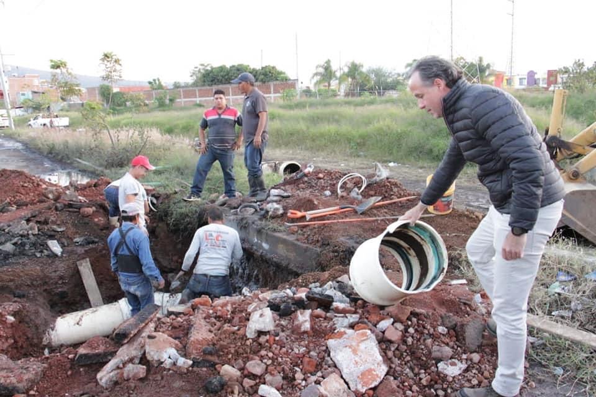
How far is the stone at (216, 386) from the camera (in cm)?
254.5
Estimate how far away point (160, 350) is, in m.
2.857
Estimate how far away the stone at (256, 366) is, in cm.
263.9
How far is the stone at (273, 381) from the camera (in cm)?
255.7
